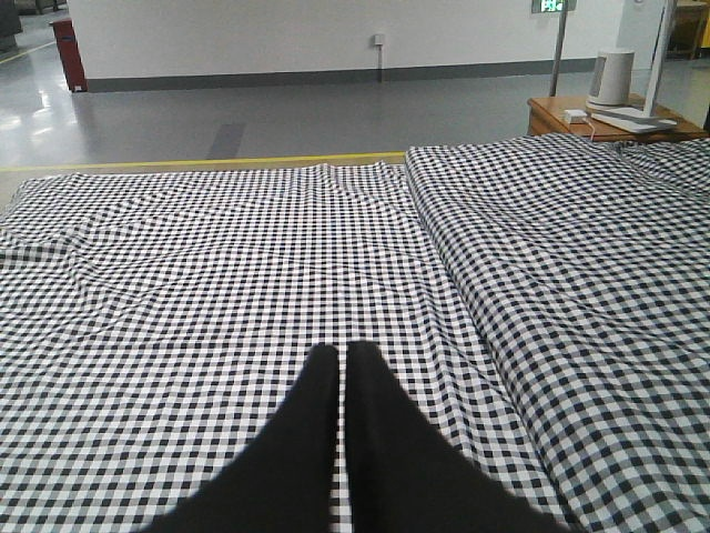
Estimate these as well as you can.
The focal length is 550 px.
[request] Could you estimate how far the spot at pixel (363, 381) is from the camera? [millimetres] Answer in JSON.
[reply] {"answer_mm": 98}
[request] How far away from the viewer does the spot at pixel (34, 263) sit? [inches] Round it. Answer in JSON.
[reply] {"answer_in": 43}
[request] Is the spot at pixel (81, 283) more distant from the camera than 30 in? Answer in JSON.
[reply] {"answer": true}
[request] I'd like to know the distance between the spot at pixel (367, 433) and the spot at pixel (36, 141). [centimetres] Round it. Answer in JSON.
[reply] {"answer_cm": 412}
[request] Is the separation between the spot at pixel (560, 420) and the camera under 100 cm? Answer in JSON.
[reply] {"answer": true}
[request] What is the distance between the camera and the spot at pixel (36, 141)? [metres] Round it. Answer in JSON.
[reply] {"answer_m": 3.61}
